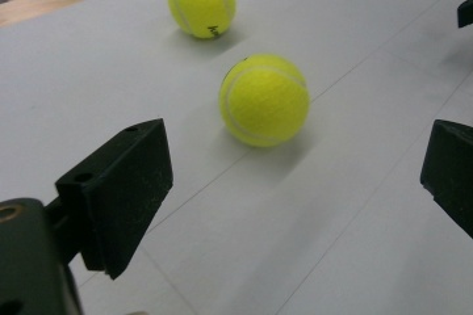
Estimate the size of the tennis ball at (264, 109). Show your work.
Actual span ≈ 6.3 cm
Endpoints: (264, 54), (264, 146)
Span in the image = 146 − 54 = 92 px
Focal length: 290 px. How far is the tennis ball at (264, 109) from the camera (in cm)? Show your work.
Distance = focal length × actual span / span in the image = 290 × 6.3 / 92 = 19.9 cm
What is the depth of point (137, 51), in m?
0.291
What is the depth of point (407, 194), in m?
0.214
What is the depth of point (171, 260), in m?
0.174
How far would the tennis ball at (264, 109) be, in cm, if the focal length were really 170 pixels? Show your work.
Distance = focal length × actual span / span in the image = 170 × 6.3 / 92 = 11.6 cm
